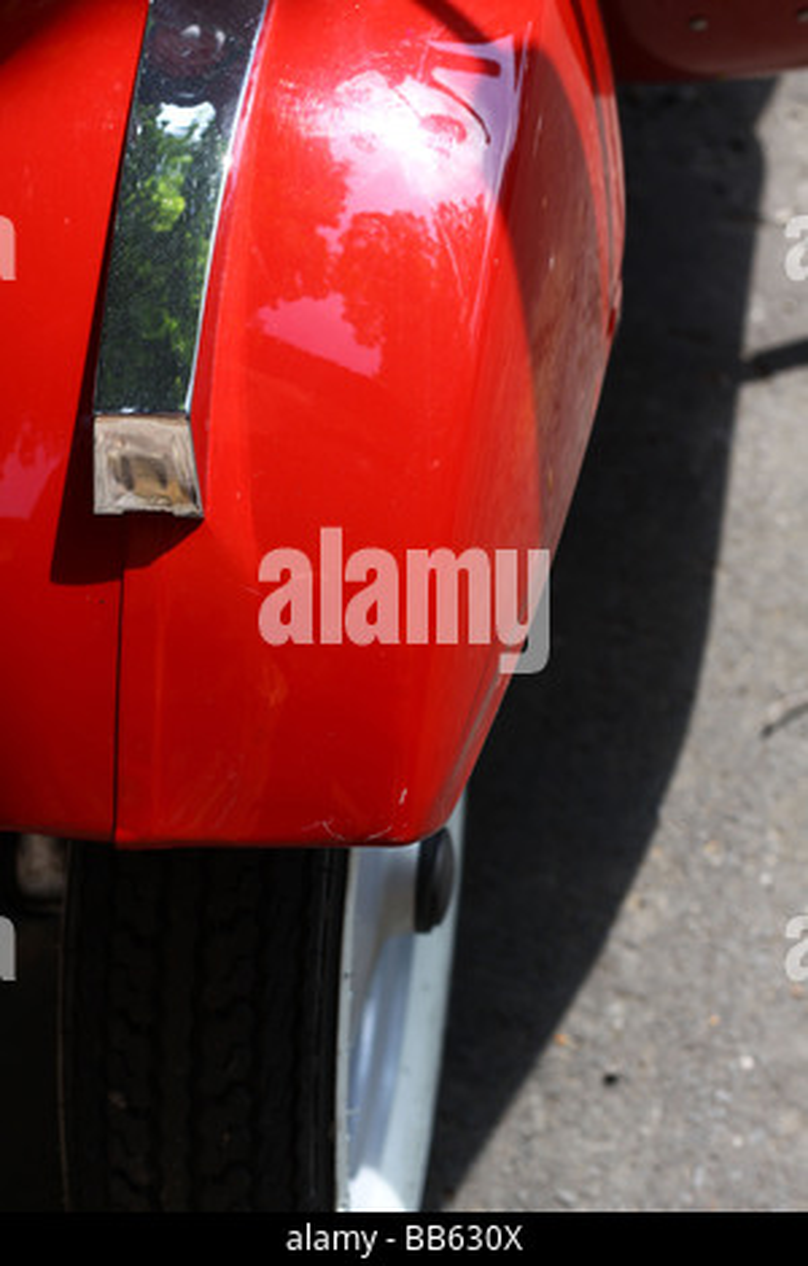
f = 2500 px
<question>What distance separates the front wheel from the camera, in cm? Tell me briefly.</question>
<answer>Somewhere near 80.2 cm.</answer>
